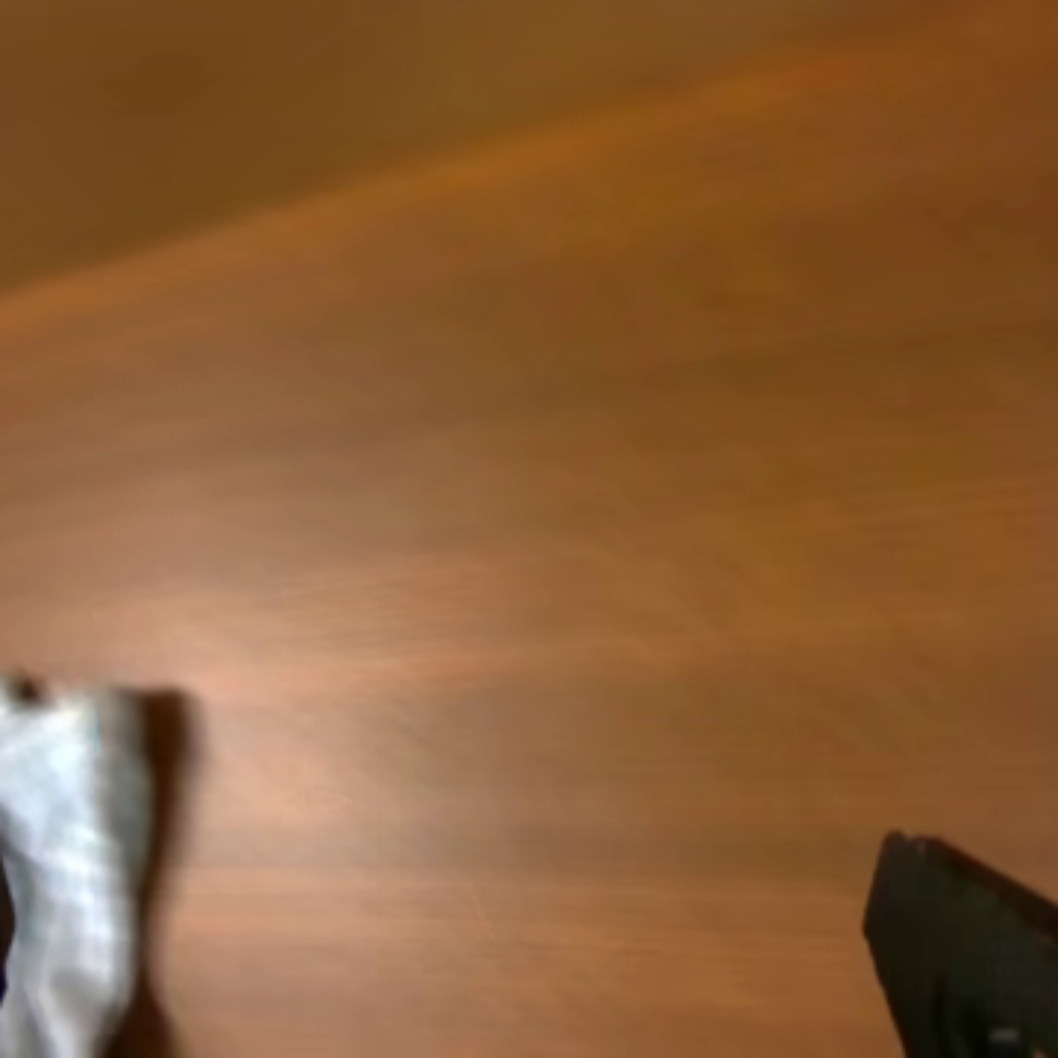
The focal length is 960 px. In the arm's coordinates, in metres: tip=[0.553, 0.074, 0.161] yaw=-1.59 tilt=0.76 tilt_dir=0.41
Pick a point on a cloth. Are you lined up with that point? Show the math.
Cloth: at (22, 765)
Going straight down, the gripper lands at: (700, 812)
Offset right in the picture ≈ -0.220 m
Offset up in the picture ≈ 0.010 m
Picture right, in the arm's axes = (cos(yaw), sin(yaw)) = (cos(-1.59), sin(-1.59)) = (-0.019, -1.000)
Picture up, in the arm's axes = (-sin(yaw), cos(yaw)) = (1.000, -0.019)
Move = offset right × picture right + offset up × picture up = -0.220 × (-0.019, -1.000) + 0.010 × (1.000, -0.019) = (0.014, 0.220) m
Goal = tip + move = (0.553, 0.074) + (0.014, 0.220) = (0.567, 0.294) m
Length of the move = √(0.014² + 0.220²) = 0.220 m
Lined up (within 0.02 m)? 0.220 ≥ 0.02, so no
